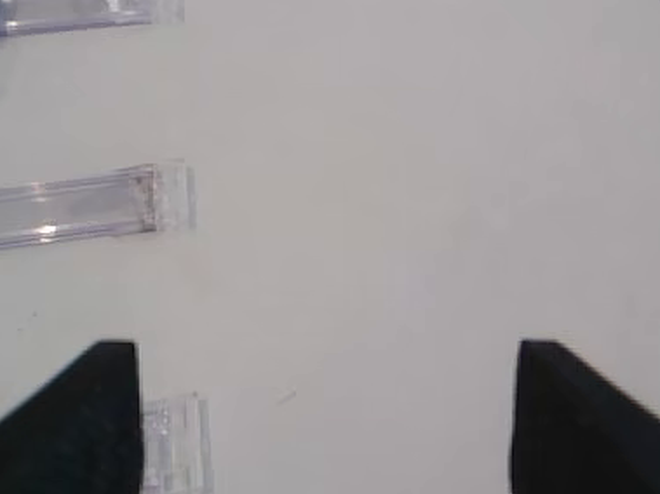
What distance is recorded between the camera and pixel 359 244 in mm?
387

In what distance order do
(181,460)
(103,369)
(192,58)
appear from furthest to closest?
1. (192,58)
2. (181,460)
3. (103,369)

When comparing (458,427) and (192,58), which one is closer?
(458,427)

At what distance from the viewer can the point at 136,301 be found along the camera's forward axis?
1.214 ft

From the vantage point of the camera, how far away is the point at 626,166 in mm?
412

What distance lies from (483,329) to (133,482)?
259 mm

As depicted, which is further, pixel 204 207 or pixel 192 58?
pixel 192 58

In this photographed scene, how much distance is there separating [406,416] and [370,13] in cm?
24.7

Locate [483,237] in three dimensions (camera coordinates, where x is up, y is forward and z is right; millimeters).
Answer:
(4, 388, 70)

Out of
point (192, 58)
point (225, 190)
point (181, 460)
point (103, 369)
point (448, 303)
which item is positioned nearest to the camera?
point (103, 369)

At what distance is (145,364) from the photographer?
0.353m

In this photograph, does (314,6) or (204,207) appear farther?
(314,6)

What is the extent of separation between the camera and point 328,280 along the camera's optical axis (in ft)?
1.232

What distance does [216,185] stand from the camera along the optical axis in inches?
16.06

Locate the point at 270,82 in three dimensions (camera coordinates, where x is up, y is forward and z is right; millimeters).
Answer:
(88, 449, -32)

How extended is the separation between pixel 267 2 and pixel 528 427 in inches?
16.30

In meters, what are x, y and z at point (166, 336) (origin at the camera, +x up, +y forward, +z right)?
(-0.038, 0.360, -0.069)

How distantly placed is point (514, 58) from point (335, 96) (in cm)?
10.1

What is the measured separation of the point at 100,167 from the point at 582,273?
0.763ft

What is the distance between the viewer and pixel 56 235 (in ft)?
1.284

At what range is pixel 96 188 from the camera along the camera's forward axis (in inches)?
16.02

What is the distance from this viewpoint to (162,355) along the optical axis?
1.163 feet

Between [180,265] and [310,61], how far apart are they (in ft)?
0.474
